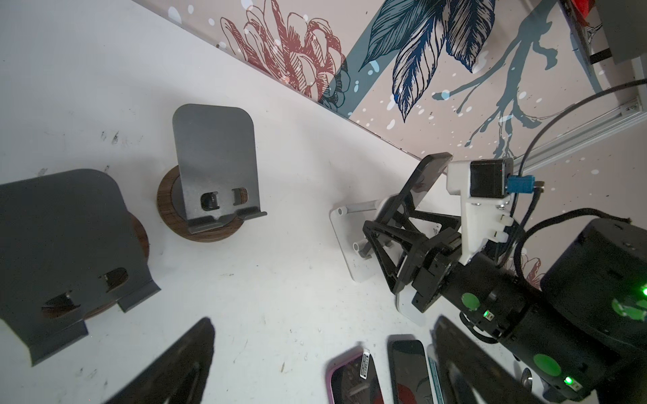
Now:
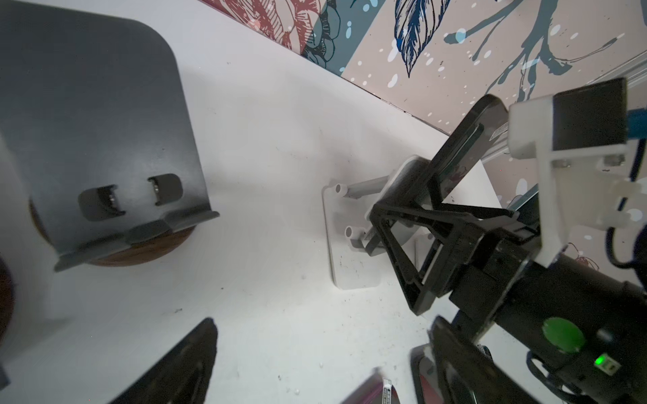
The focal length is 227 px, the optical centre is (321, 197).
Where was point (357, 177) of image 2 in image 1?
[356, 198]
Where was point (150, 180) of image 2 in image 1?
[232, 190]
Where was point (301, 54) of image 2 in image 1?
[318, 101]
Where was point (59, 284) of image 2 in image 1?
[170, 248]
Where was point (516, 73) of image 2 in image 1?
[494, 125]
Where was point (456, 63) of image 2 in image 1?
[443, 114]
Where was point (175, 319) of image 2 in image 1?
[229, 279]
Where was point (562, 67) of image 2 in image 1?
[533, 123]
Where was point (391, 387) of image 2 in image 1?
[369, 355]
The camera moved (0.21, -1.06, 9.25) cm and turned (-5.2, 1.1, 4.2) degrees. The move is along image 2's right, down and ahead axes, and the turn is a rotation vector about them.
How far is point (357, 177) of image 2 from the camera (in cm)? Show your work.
Match in image 1: (356, 198)
Lens distortion: small
Corrected for the turn = (356, 198) rotated by (5.2, -1.1, -4.2) degrees = (351, 175)
Disparity in x = 351 - 357 = -6 px, too small to triangulate
Depth ≈ 32.5 cm
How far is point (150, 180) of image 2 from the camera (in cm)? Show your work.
Match in image 1: (232, 190)
Lens distortion: small
Corrected for the turn = (232, 190) rotated by (5.2, -1.1, -4.2) degrees = (225, 176)
Disparity in x = 225 - 150 = 75 px
Pixels from centre = 225 - 321 = -96 px
Depth = (focal length × move right - pixels from centre × move ahead) / disparity = (227 × 0.21 - (-96) × 9.25) / 75 = (47.67 - (-888)) / 75 = 935.67 / 75 = 12.5 cm
